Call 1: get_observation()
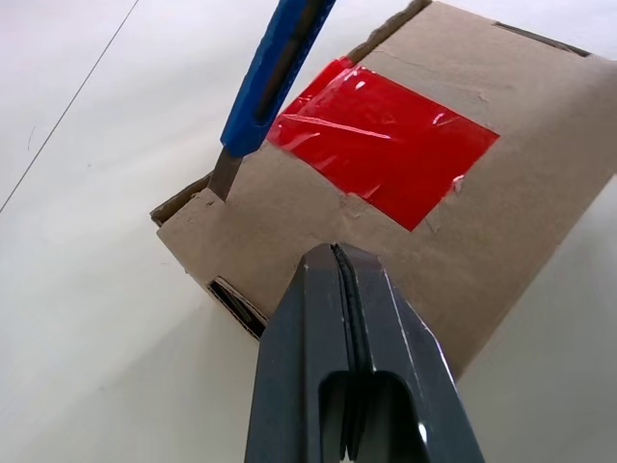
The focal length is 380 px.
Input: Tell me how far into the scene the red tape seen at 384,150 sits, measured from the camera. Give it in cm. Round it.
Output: 12 cm
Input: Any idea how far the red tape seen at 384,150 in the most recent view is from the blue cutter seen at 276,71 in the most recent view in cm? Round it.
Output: 4 cm
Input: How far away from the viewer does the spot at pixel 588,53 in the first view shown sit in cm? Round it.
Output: 13 cm
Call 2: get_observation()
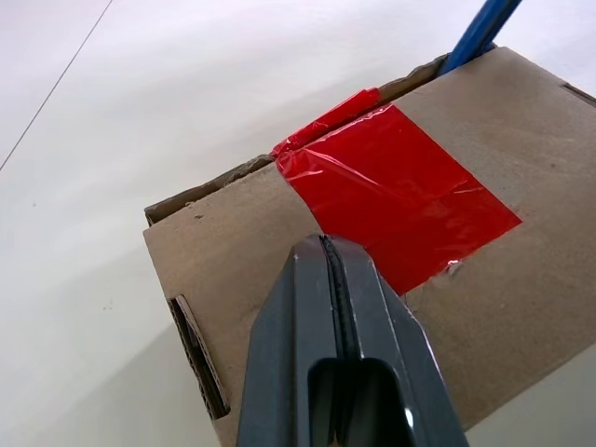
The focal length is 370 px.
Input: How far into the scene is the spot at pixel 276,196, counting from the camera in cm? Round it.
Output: 12 cm
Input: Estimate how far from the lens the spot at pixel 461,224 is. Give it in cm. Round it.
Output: 10 cm
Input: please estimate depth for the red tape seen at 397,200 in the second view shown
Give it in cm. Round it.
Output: 11 cm
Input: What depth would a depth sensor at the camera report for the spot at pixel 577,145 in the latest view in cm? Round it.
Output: 12 cm
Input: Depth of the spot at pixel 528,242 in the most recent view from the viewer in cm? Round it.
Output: 10 cm
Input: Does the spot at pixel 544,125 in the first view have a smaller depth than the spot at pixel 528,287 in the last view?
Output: no
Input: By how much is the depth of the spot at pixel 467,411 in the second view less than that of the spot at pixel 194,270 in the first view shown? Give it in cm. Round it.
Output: 3 cm
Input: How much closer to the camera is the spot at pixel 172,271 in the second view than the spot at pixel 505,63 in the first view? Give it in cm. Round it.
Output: 2 cm
